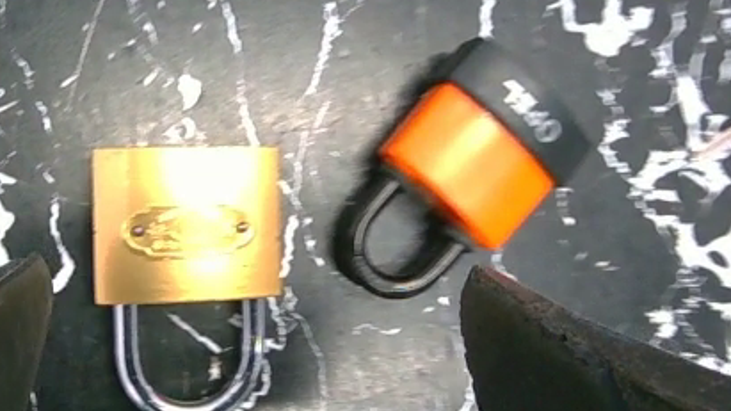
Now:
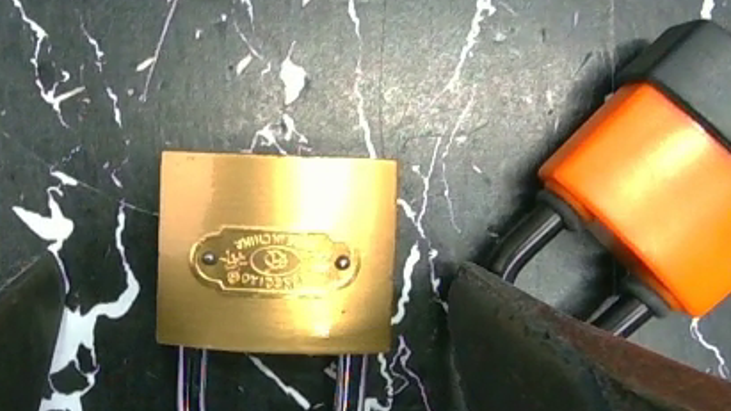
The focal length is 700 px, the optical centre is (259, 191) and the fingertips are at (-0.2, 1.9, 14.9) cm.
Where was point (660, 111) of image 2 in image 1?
[460, 103]
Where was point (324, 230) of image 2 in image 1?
[226, 203]
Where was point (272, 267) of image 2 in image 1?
[188, 234]
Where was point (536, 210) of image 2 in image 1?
[379, 181]
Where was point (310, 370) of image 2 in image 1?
[218, 322]
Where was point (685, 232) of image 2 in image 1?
[486, 190]
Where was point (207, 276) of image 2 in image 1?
[137, 246]
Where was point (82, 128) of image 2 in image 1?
[17, 136]
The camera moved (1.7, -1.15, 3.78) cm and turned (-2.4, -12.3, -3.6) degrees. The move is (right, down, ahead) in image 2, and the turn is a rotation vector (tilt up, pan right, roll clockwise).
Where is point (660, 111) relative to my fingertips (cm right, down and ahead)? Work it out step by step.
In image 1: (460, 103)
Lens distortion: small
Corrected for the turn = (460, 103) rotated by (2.4, 12.3, 3.6) degrees = (645, 82)
Disparity in y = 82 − 111 = -29 px
Pixels from centre = 82 − 191 = -109 px
Depth = (focal length × move down − pixels from centre × move ahead) / disparity = (700 × (-1.15) − (-109) × 3.78) / (-29) = (-805 − (-412.02)) / (-29) = -392.98 / (-29) = 13.6 cm
Right of the camera = (x − centre x) × depth / focal length = (660 − 259) × 13.6 / 700 = 7.8 cm
Down from the camera = (y − centre y) × depth / focal length = (111 − 191) × 13.6 / 700 = -1.6 cm
From the fingertips = (right, down, depth) − fingertips = (7.8, -1.6, 13.6) − (-0.2, 1.9, 14.9) = (8.0, -3.5, -1.3) cm
Is that point where the fingertips would close? no
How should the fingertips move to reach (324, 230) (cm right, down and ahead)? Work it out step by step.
In image 1: (226, 203)
Lens distortion: small
Corrected for the turn = (226, 203) rotated by (2.4, 12.3, 3.6) degrees = (378, 176)
Disparity in x = 378 − 324 = 54 px
Pixels from centre = 378 − 259 = 119 px
Depth = (focal length × move right − pixels from centre × move ahead) / disparity = (700 × 1.7 − 119 × 3.78) / 54 = (1190 − 449.82) / 54 = 740.18 / 54 = 13.7 cm
Right of the camera = (x − centre x) × depth / focal length = (324 − 259) × 13.7 / 700 = 1.3 cm
Down from the camera = (y − centre y) × depth / focal length = (230 − 191) × 13.7 / 700 = 0.8 cm
From the fingertips = (right, down, depth) − fingertips = (1.3, 0.8, 13.7) − (-0.2, 1.9, 14.9) = (1.5, -1.1, -1.2) cm
Is that point where the fingertips would close? maybe
